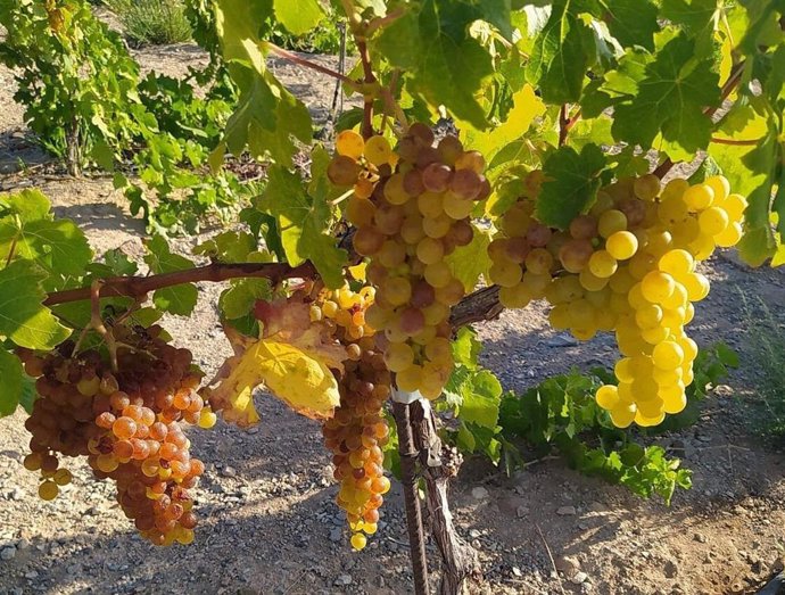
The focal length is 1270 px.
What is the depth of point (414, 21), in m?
0.630
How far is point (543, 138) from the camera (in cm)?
90.3
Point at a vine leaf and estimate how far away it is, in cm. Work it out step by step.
Position in the image: (753, 182)
Opposite edges: (751, 114), (759, 264)
Apparent size = √((759 - 751)² + (264 - 114)²) = 150 px
Physical size ≈ 9.0 cm
Distance = focal length × physical size / apparent size = 1270 × 9.0 / 150 = 76.2 cm
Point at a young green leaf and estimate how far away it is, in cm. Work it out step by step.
Position in the image: (671, 101)
Opposite edges: (644, 148), (694, 41)
Apparent size = √((694 - 644)² + (148 - 41)²) = 118 px
Physical size ≈ 6.7 cm
Distance = focal length × physical size / apparent size = 1270 × 6.7 / 118 = 72.1 cm
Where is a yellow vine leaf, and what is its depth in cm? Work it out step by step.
Position in the image: (279, 365)
Opposite edges: (208, 398), (332, 340)
Apparent size = √((332 - 208)² + (398 - 340)²) = 137 px
Physical size ≈ 9.3 cm
Distance = focal length × physical size / apparent size = 1270 × 9.3 / 137 = 86.2 cm
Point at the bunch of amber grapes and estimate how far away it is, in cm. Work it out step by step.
Position in the image: (412, 241)
Opposite edges: (410, 127), (426, 396)
Apparent size = √((426 - 410)² + (396 - 127)²) = 269 px
Physical size ≈ 15.5 cm
Distance = focal length × physical size / apparent size = 1270 × 15.5 / 269 = 73.2 cm
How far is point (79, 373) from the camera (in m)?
0.832
